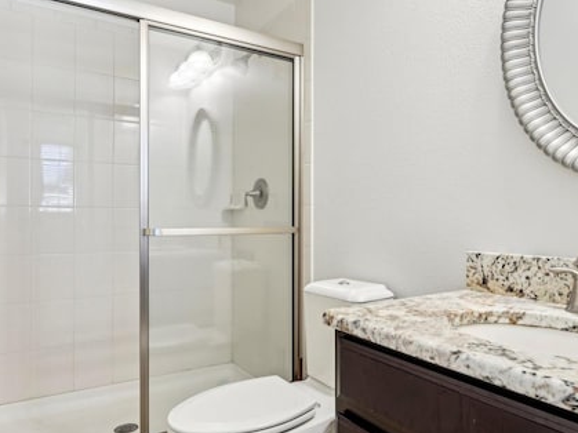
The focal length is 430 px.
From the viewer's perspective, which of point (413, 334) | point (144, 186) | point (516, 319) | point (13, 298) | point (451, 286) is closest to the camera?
point (413, 334)

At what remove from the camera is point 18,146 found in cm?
226

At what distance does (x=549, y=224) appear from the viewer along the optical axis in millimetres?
1048

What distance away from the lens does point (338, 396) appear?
2.98ft

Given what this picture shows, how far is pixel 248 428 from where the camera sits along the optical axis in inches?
47.2

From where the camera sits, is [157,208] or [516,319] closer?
[516,319]

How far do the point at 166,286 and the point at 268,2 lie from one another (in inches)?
64.4

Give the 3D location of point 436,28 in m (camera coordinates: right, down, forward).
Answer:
(0.47, -0.60, 1.36)

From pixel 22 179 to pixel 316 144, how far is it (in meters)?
1.54

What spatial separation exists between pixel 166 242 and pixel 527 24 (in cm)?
152

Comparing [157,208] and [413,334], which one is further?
[157,208]

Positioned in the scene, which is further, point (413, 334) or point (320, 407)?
point (320, 407)

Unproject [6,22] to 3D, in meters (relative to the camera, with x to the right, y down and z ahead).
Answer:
(-1.39, -0.96, 2.19)

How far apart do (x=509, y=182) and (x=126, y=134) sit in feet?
6.79

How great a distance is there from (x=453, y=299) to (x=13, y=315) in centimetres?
220

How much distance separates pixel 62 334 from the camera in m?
2.34

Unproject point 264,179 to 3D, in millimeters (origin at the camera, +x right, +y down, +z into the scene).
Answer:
(-120, -179, 2131)

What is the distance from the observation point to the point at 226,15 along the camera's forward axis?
2.80 meters

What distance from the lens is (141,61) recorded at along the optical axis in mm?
1799

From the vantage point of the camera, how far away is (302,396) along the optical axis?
55.5 inches

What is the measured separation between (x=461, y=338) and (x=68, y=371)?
230 centimetres

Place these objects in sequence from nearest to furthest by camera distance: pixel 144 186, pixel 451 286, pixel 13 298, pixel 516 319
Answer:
1. pixel 516 319
2. pixel 451 286
3. pixel 144 186
4. pixel 13 298

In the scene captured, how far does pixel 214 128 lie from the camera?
2050mm
